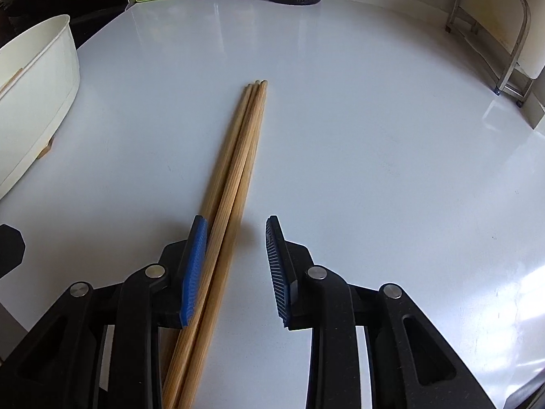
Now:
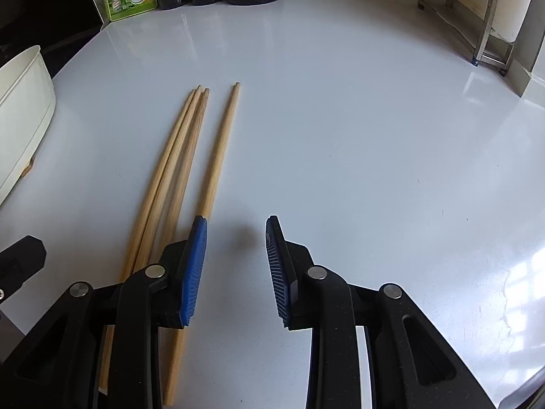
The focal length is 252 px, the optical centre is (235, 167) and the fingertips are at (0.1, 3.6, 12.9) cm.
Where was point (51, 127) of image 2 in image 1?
[74, 107]
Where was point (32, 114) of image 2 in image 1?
[58, 89]
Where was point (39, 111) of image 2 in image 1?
[65, 86]
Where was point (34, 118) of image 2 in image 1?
[59, 93]
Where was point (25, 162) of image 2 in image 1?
[44, 142]
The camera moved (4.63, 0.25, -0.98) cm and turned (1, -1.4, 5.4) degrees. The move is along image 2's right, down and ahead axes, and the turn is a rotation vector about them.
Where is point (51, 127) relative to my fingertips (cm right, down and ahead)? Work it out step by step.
Same point in image 1: (74, 107)
Lens distortion: too large to triangulate
Depth ≈ 23.9 cm
Right of the camera ≈ -22.0 cm
Down from the camera ≈ -4.9 cm
Offset = (right, down, depth) − fingertips = (-22.0, -4.9, 23.9) − (0.1, 3.6, 12.9) = (-22.1, -8.5, 11.0) cm
Between the fingers? no
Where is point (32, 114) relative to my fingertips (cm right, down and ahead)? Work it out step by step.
Same point in image 1: (58, 89)
Lens distortion: too large to triangulate
Depth ≈ 19.3 cm
Right of the camera ≈ -21.0 cm
Down from the camera ≈ -5.5 cm
Offset = (right, down, depth) − fingertips = (-21.0, -5.5, 19.3) − (0.1, 3.6, 12.9) = (-21.1, -9.1, 6.4) cm
Between the fingers? no
